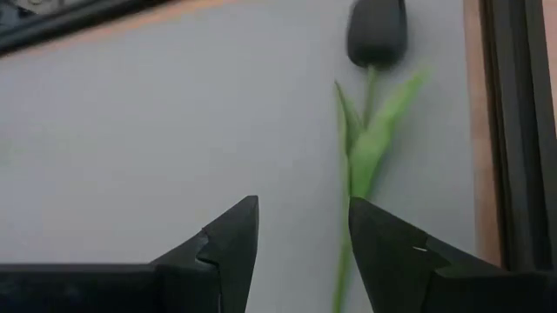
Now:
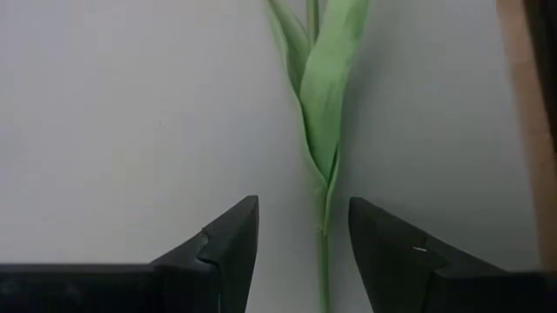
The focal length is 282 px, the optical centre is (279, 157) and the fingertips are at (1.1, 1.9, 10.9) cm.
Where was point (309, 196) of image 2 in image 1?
[341, 222]
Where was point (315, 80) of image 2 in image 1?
[361, 152]
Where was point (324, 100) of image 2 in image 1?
[364, 164]
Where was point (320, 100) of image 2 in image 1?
[362, 165]
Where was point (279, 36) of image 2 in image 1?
[342, 121]
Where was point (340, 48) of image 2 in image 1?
[380, 136]
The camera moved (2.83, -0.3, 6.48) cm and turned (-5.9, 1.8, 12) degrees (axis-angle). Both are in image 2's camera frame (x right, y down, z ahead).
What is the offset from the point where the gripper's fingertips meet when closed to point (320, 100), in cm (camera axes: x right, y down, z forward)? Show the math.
Same point in image 1: (362, 165)
Lens distortion: small
Without the rotation = (362, 165) rotated by (5.9, -1.8, -12) degrees = (350, 120)
Shift in x = 350 - 320 = 30 px
Pixels from centre = 350 - 279 = 71 px
Depth = (focal length × move right - pixels from centre × move ahead) / shift = (282 × 2.83 - 71 × 6.48) / 30 = (798.06 - 460.08) / 30 = 337.98 / 30 = 11.3 cm
Right of the camera = (x - centre x) × depth / focal length = (320 - 279) × 11.3 / 282 = 1.6 cm
Down from the camera = (y - centre y) × depth / focal length = (100 - 157) × 11.3 / 282 = -2.3 cm
From the fingertips = (right, down, depth) - fingertips = (1.6, -2.3, 11.3) - (1.1, 1.9, 10.9) = (0.5, -4.2, 0.4) cm
Would closing now pinch that exact spot? no
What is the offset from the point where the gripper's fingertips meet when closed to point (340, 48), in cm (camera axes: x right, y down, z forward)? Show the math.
Same point in image 1: (380, 136)
Lens distortion: small
Without the rotation = (380, 136) rotated by (5.9, -1.8, -12) degrees = (362, 87)
Shift in y = 87 - 48 = 39 px
Pixels from centre = 87 - 157 = -70 px
Depth = (focal length × move down - pixels from centre × move ahead) / shift = (282 × (-0.3) - (-70) × 6.48) / 39 = (-84.6 - (-453.6)) / 39 = 369 / 39 = 9.5 cm
Right of the camera = (x - centre x) × depth / focal length = (340 - 279) × 9.5 / 282 = 2.1 cm
Down from the camera = (y - centre y) × depth / focal length = (48 - 157) × 9.5 / 282 = -3.7 cm
From the fingertips = (right, down, depth) - fingertips = (2.1, -3.7, 9.5) - (1.1, 1.9, 10.9) = (1.0, -5.6, -1.4) cm
Would closing now pinch that exact spot? no
